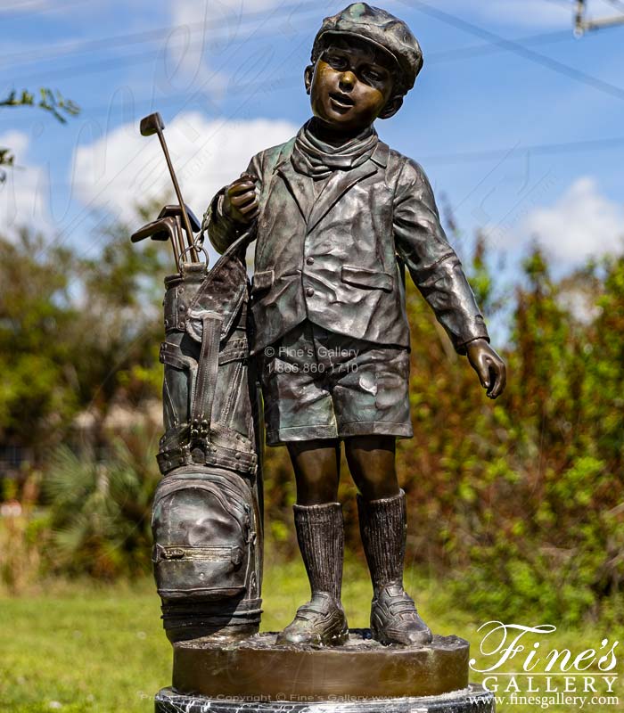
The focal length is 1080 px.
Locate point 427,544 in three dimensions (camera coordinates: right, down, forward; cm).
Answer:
(100, 163, 935)

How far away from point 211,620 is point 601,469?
16.4 feet

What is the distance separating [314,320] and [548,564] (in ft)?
16.4

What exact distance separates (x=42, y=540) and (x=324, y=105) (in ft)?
28.2

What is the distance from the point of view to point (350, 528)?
10.4 metres

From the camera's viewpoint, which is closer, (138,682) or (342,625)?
(342,625)

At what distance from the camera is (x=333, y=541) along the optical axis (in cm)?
392

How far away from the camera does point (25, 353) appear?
2702 centimetres

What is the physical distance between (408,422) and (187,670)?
45.9 inches

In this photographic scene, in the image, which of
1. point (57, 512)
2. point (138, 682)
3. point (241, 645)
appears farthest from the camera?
point (57, 512)

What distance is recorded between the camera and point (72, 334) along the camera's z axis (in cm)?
2642

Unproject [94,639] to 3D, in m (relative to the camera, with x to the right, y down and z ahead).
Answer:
(-1.72, 2.25, 8.60)

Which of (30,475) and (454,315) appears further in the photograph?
(30,475)

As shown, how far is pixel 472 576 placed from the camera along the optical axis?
333 inches

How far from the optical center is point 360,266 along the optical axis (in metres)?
3.87

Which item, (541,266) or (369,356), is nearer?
(369,356)

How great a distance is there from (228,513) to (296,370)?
56 cm

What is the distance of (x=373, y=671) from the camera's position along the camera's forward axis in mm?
3576

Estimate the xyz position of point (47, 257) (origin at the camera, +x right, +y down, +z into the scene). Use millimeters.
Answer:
(-6322, -2378, 25891)

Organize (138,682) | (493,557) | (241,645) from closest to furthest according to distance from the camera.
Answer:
(241,645)
(138,682)
(493,557)

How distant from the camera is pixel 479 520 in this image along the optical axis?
8.88 meters

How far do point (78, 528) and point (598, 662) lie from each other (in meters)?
6.29

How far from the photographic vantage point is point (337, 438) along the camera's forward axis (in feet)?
12.8
